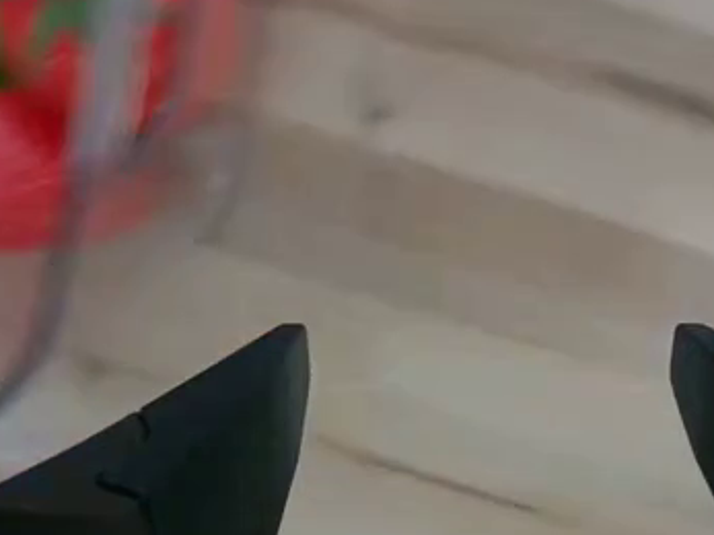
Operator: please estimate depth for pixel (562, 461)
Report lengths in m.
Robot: roughly 0.208 m
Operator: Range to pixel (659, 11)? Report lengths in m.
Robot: roughly 0.180 m
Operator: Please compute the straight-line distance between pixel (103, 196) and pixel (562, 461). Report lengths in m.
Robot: roughly 0.164 m
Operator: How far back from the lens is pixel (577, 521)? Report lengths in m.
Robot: roughly 0.211 m
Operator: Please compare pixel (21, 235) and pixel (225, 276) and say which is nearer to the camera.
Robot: pixel (21, 235)
